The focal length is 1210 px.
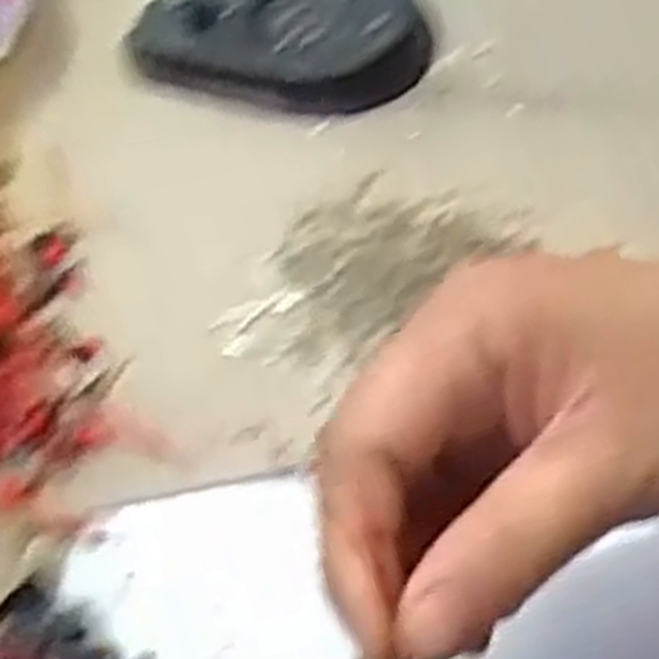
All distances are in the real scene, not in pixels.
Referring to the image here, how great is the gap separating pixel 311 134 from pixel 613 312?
9.17 inches

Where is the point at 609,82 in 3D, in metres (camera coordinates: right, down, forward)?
(0.106, -0.093, 0.453)

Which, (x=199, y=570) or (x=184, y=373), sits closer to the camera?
(x=199, y=570)

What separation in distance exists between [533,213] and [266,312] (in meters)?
0.10

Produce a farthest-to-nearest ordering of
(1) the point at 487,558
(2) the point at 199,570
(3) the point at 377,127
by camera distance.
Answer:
(3) the point at 377,127, (2) the point at 199,570, (1) the point at 487,558

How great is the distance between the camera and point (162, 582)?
0.34 meters

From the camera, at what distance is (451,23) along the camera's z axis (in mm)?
478

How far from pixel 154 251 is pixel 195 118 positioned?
62 mm

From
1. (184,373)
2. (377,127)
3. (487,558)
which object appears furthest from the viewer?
(377,127)

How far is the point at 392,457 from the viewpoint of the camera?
0.23 metres

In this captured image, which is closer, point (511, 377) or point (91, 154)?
point (511, 377)

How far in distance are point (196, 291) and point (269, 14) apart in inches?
5.03

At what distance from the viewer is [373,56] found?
0.46 m

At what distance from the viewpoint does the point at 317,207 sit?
1.411 ft

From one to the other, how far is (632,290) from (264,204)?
209 millimetres

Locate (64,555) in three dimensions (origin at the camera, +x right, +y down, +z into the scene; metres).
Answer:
(-0.077, 0.066, 0.357)

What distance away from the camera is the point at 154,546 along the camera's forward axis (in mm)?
353

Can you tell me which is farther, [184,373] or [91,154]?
[91,154]

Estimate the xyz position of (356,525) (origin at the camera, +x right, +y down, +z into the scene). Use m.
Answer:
(0.005, 0.037, 0.227)

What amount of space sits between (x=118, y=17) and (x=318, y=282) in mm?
181

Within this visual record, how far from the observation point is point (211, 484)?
1.204 feet

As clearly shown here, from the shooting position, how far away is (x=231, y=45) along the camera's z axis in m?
0.47

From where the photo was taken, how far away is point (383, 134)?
449mm
